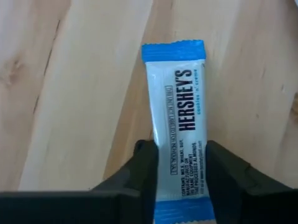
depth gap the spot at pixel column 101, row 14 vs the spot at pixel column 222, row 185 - 3.3 cm
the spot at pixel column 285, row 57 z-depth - 9.8 cm
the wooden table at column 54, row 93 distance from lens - 10.7 cm
